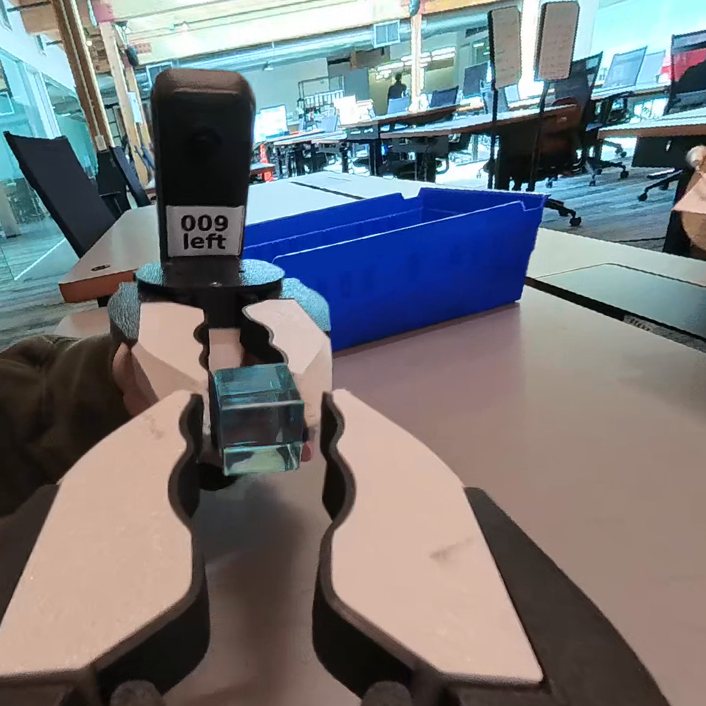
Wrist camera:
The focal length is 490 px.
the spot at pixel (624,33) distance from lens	238 inches.
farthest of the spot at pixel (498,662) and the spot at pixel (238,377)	The spot at pixel (238,377).
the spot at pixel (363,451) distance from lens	4 inches.
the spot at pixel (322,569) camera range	3 inches.
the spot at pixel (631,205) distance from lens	172 inches.
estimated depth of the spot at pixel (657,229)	143 inches.
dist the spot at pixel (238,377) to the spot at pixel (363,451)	2 inches.
